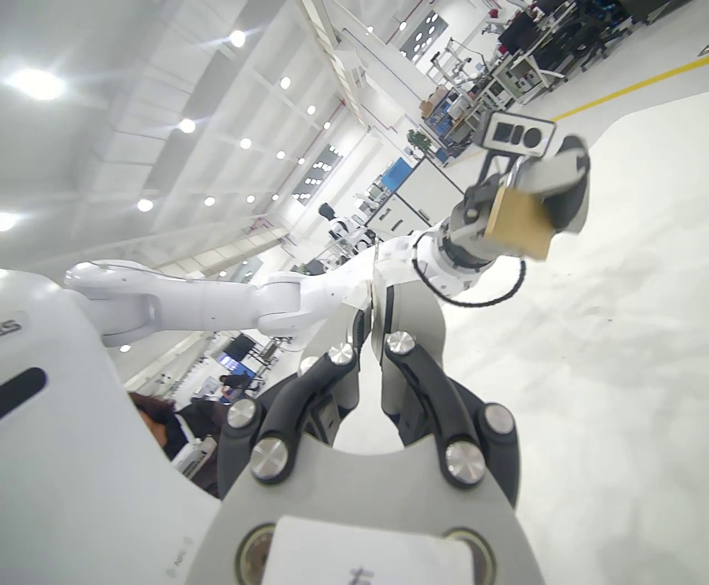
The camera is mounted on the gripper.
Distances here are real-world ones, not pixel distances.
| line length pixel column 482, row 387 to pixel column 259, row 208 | 660 cm |
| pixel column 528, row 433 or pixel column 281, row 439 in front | pixel column 281, row 439 |
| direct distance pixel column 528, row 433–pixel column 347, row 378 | 29 cm |
